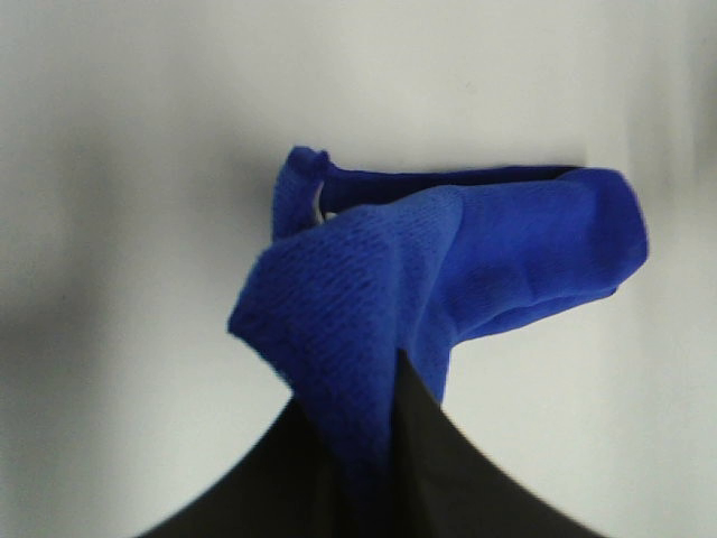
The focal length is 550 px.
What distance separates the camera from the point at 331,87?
11.22 inches

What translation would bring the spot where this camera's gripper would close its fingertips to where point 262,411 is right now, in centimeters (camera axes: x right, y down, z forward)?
(-4.6, 5.1, 15.4)

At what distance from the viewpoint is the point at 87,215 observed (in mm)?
237

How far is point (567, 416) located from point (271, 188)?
0.250m

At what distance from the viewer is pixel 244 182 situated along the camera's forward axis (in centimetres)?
26.6

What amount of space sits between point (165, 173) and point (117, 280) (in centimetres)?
5.2

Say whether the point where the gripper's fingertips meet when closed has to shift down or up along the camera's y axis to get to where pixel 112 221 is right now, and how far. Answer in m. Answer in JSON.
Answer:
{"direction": "up", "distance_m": 0.042}

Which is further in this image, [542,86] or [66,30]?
[542,86]

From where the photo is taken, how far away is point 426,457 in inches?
3.02

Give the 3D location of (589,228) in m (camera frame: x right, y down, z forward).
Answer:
(0.135, -0.010, 0.321)

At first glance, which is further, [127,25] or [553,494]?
[553,494]

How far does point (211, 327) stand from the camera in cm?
26.2

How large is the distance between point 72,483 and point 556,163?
31.7 centimetres

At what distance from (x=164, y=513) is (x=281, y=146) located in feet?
0.591

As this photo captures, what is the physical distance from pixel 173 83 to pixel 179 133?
0.073ft

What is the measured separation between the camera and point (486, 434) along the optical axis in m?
0.339

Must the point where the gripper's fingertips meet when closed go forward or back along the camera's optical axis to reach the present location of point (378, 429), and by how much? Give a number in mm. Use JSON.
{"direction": "back", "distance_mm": 32}

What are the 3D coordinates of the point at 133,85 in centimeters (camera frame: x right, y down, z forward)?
(-9.7, -6.9, 24.3)

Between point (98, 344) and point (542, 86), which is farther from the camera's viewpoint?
point (542, 86)

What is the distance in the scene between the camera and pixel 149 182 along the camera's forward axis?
247 millimetres

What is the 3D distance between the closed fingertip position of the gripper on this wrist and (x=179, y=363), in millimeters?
159

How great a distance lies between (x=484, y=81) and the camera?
32.9 cm

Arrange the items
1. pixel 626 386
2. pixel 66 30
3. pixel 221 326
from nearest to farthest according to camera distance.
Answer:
pixel 66 30
pixel 221 326
pixel 626 386

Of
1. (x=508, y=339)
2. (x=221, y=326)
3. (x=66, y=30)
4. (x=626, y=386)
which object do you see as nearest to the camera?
(x=66, y=30)

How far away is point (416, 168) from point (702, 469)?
13.82 inches

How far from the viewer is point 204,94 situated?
0.841ft

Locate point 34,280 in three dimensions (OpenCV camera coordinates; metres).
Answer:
(-0.132, 0.015, 0.229)
